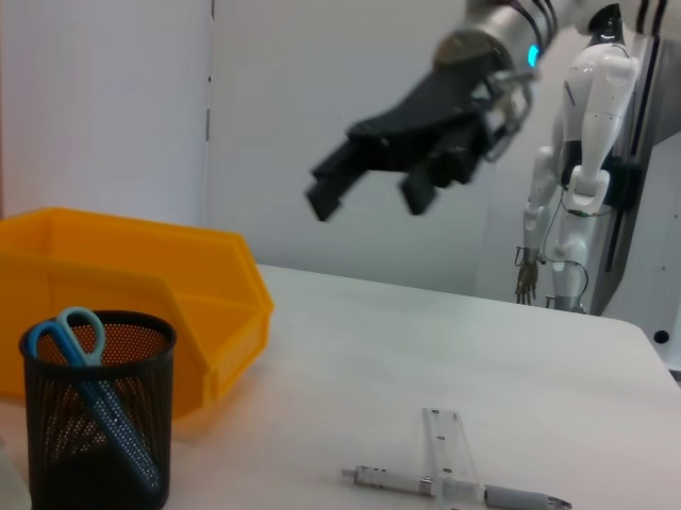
Between pixel (445, 203) and pixel (570, 190), which is at greater depth? Tell me briefly.
Pixel (570, 190) is farther.

For this image, determine the depth of pixel (594, 26). [feet] Tell me briefly.
6.7 ft.

What's the depth to pixel (525, 236)? [feet] Tell me briefly.
The depth is 8.3 ft.

i need the depth for pixel (465, 298)
[feet] Tell me briefly.
It's 2.7 ft away.

Please identify which of pixel (579, 140) and pixel (231, 327) is nearest the camera. Tell me briefly.
Pixel (231, 327), by the look of it.

